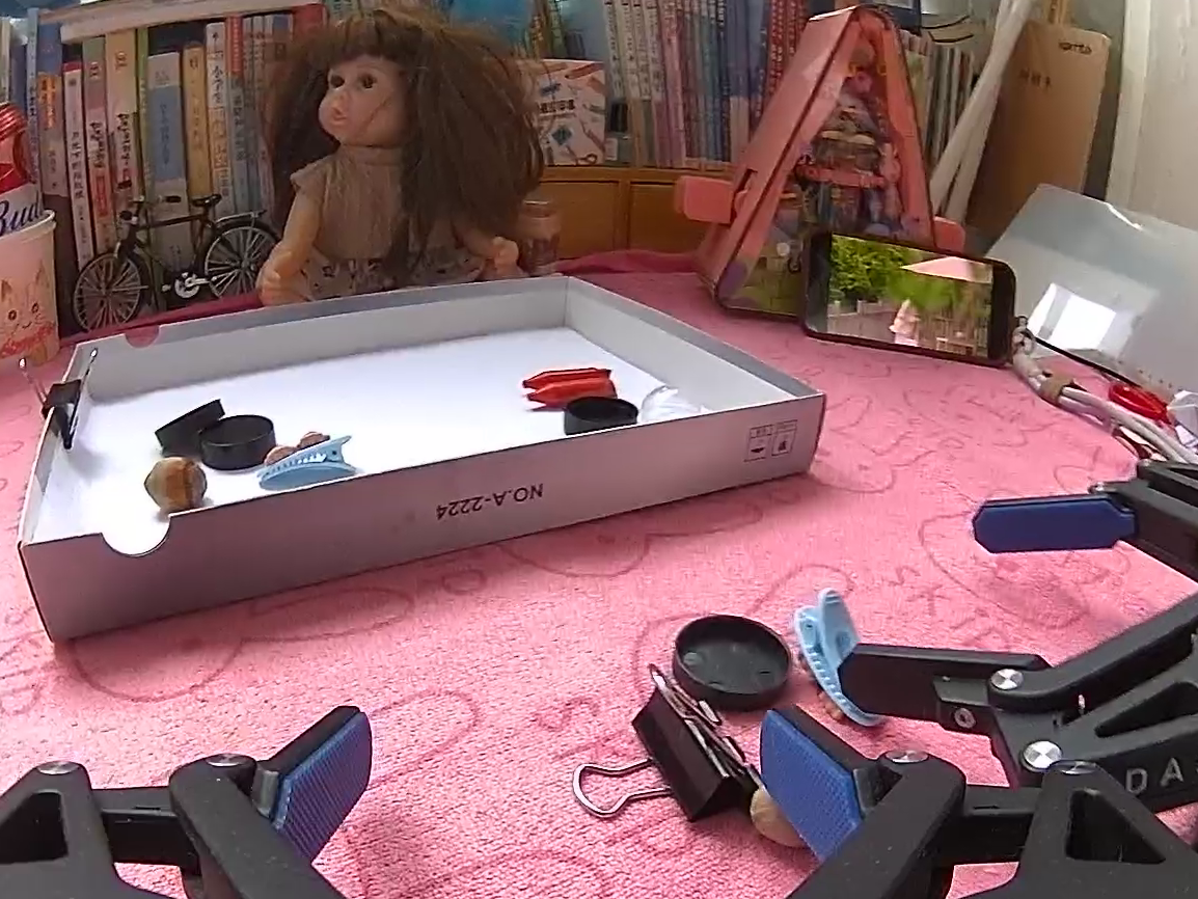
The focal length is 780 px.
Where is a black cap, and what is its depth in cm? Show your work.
Position in the image: (730, 660)
Edge pixels: (673, 656), (790, 671)
Size in the image = √((790 − 673)² + (671 − 656)²) = 118 px
Actual size ≈ 3.3 cm
Depth = focal length × actual size ÷ size in the image = 780 × 3.3 ÷ 118 = 21.8 cm
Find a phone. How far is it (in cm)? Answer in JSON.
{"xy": [907, 292], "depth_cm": 49.4}
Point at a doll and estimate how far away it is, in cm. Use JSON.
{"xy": [390, 180], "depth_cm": 47.7}
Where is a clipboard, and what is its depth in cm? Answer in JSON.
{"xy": [1146, 292], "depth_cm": 53.4}
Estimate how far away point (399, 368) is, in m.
0.403
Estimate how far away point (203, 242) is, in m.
0.512
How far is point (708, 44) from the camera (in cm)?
64.8
